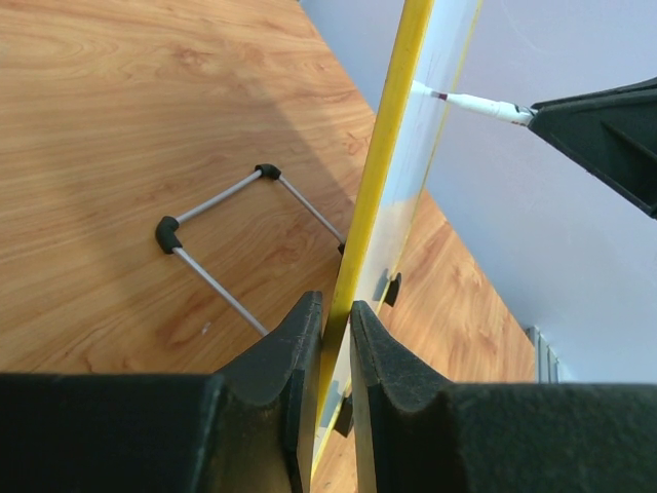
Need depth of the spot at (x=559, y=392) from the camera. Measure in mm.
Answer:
34 mm
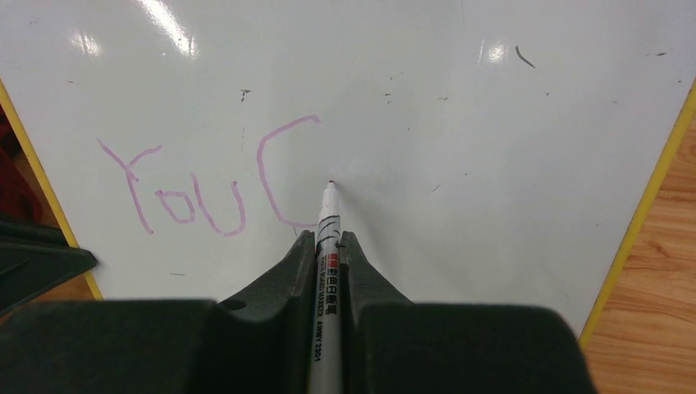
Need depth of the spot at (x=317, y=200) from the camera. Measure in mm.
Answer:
204 mm
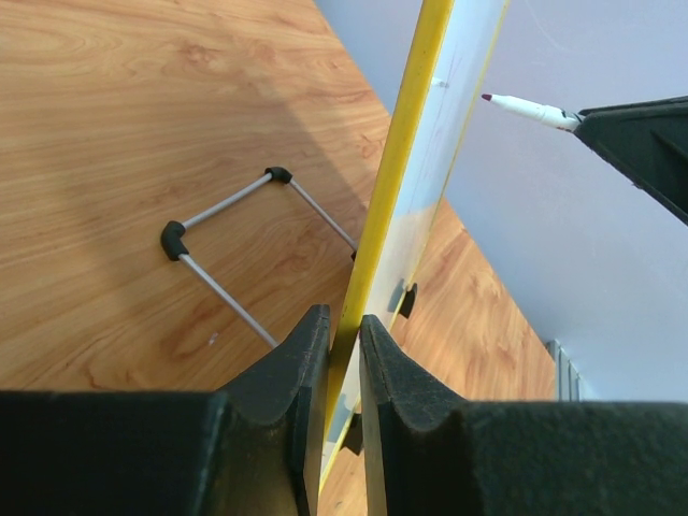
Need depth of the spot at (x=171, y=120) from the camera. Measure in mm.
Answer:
323 mm
